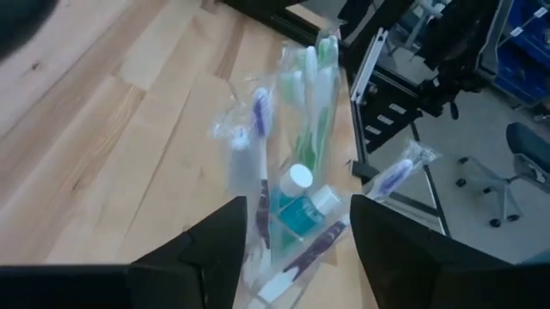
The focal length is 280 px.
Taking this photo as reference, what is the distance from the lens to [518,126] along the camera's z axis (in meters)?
2.25

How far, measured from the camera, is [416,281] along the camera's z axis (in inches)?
2.59

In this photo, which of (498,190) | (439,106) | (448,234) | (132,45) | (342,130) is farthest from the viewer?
(498,190)

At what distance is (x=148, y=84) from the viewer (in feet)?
1.10

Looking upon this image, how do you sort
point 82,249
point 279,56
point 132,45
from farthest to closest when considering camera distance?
point 279,56, point 132,45, point 82,249

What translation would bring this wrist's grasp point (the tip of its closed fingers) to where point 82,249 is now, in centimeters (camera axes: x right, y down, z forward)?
(-16.2, 5.3, 10.6)

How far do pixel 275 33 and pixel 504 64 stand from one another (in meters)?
4.75

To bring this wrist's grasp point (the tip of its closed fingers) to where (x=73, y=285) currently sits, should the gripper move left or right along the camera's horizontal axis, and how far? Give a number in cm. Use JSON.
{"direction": "left", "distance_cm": 3.6}

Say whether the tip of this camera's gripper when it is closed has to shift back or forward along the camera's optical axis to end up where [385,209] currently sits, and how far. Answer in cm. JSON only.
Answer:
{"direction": "back", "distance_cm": 2.0}

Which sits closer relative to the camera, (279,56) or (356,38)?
(279,56)

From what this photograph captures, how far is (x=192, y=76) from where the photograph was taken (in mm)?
378

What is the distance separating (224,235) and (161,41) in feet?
1.30

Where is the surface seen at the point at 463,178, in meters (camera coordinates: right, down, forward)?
(1.645, 0.185, 2.428)

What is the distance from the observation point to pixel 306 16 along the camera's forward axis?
25.55 inches

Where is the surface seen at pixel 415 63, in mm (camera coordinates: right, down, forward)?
(1165, -783, 2320)

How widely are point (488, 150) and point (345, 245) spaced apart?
3.52m

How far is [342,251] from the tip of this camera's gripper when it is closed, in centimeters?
25.0

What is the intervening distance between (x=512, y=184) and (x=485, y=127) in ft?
3.00

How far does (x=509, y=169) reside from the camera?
9.779ft

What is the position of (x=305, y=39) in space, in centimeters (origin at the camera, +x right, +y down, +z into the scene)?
(6.0, -24.5, 57.5)

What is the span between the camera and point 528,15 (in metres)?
3.54

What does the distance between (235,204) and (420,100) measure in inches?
27.19

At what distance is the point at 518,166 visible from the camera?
220.8cm

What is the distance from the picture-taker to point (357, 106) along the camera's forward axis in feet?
1.80

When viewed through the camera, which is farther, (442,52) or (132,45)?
(442,52)

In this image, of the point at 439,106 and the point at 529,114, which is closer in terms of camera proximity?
the point at 439,106

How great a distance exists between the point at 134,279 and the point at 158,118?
311 mm
